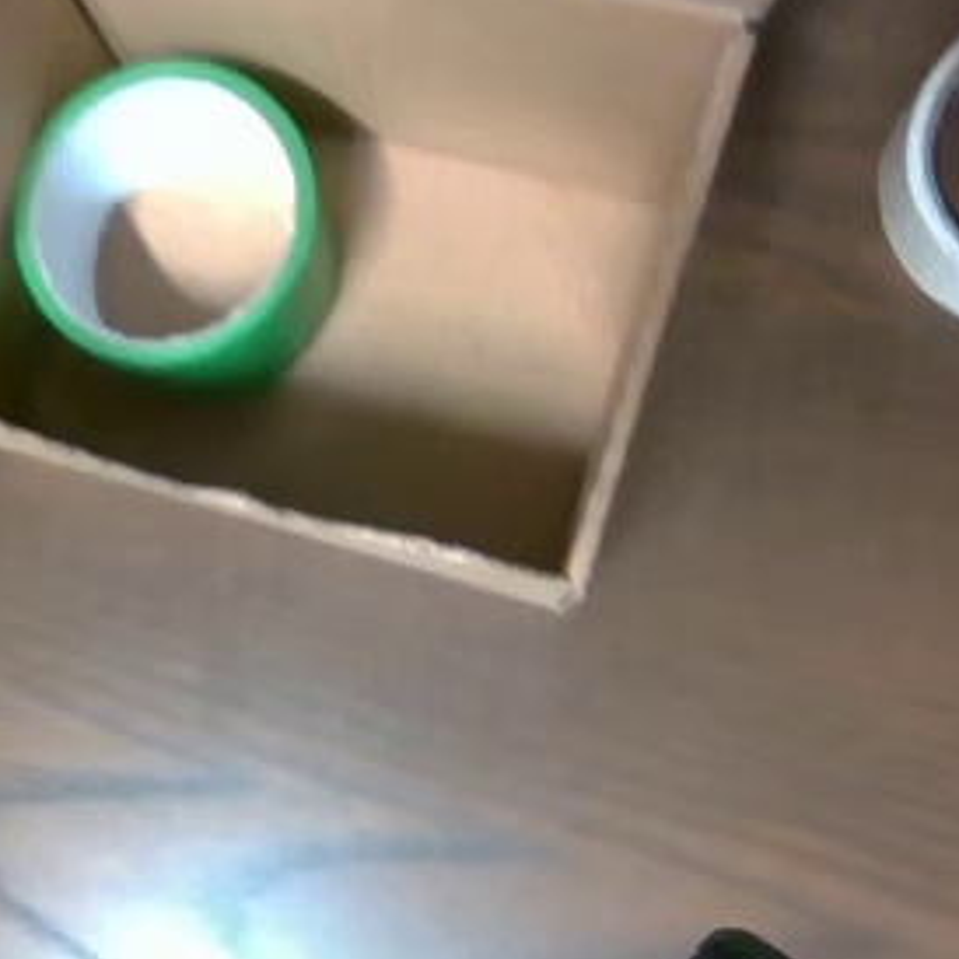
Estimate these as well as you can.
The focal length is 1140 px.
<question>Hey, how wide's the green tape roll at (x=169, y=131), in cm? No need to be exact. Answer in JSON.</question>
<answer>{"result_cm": 9}</answer>
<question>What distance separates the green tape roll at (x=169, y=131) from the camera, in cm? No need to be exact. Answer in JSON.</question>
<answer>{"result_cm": 35}</answer>
